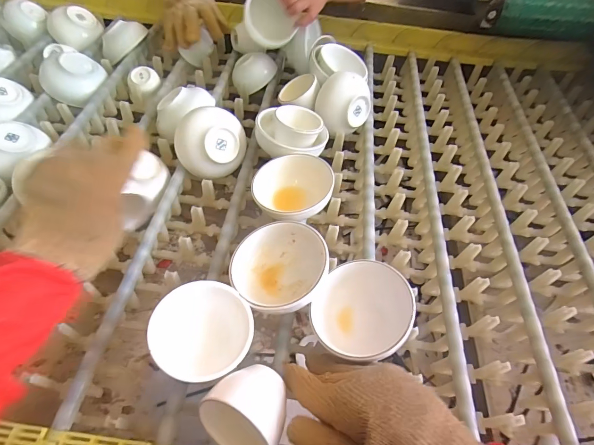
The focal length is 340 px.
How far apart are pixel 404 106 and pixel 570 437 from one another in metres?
0.62

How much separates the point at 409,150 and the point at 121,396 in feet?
2.15

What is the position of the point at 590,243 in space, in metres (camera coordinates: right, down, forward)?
(0.462, 0.032, 0.533)

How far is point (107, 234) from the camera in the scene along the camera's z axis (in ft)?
1.14

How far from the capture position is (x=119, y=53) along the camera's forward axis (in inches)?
28.85

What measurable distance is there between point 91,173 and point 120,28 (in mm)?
573

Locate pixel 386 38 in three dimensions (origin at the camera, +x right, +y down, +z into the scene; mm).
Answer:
(214, -442, 815)

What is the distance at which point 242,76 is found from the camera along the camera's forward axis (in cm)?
68.3

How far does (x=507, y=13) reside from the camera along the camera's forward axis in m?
0.67

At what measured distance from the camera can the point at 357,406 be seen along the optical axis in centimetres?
26.8

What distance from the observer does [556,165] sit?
2.046 feet

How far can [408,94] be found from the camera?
74.6 centimetres

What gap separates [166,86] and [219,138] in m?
0.26

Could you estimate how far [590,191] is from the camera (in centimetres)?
59.8

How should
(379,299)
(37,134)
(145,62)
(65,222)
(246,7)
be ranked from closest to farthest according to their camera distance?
(65,222) → (379,299) → (37,134) → (246,7) → (145,62)

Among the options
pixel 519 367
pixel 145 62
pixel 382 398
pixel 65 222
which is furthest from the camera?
pixel 145 62

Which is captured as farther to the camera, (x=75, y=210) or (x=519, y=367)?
(x=519, y=367)

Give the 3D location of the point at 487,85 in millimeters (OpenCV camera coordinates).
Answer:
(440, -316, 783)

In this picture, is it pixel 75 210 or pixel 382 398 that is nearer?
pixel 382 398

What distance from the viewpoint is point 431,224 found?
513mm

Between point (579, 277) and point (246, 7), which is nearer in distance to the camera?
point (579, 277)

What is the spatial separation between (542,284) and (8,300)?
619 millimetres

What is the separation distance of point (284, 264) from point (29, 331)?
0.869 ft
